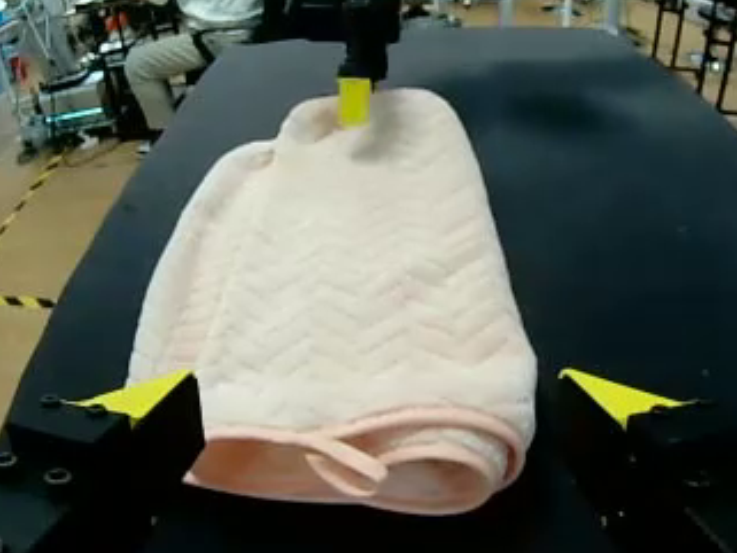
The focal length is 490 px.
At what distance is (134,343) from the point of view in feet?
0.966

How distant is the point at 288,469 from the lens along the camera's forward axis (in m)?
0.202

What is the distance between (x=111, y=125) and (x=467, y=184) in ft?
7.376

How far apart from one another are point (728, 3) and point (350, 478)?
89.93 inches

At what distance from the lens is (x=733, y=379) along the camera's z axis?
0.233 metres

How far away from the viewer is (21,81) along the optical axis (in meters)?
2.992

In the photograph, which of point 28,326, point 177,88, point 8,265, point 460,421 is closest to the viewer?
point 460,421

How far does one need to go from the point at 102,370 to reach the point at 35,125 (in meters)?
2.506

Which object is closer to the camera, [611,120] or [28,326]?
[611,120]

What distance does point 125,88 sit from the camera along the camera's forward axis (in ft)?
6.391

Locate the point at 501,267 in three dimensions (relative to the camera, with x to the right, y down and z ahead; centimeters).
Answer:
(7.9, -0.4, 28.4)

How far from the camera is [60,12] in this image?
194.3 centimetres

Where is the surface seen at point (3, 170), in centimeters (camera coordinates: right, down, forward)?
(-191.7, -46.2, 198.3)

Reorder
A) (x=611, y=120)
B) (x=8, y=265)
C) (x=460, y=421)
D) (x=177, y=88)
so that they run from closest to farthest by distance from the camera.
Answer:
(x=460, y=421), (x=611, y=120), (x=8, y=265), (x=177, y=88)

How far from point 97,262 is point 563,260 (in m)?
0.357

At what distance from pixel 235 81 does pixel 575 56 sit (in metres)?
0.487

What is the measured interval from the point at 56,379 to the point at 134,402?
23.7 cm

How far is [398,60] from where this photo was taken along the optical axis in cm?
61.4

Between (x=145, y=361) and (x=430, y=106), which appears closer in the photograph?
(x=145, y=361)

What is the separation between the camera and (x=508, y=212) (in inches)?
14.40

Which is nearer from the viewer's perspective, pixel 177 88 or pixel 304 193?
pixel 304 193

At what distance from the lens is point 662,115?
466 millimetres

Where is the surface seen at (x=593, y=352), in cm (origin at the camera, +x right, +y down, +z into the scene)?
(13.2, 4.9, 26.6)
